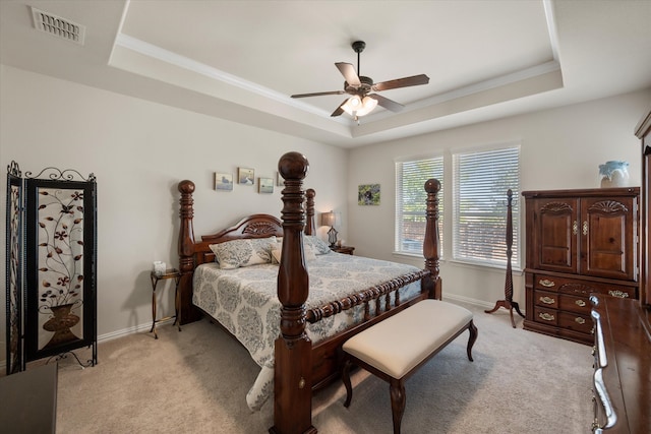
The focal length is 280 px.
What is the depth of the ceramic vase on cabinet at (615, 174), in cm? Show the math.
Edge pixels: (598, 174), (628, 174)
Physical size ~ 29.5 cm
Size in the image = 628 - 598 = 30 px
Distance from the camera = focal length * physical size / size in the image = 280 * 29.5 / 30 = 275.3 cm
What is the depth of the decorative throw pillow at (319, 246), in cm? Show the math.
Edge pixels: (306, 235), (325, 254)
Physical size ~ 39.5 cm
Size in the image = sqrt((325 - 306)**2 + (254 - 235)**2) = 27 px
Distance from the camera = focal length * physical size / size in the image = 280 * 39.5 / 27 = 409.6 cm
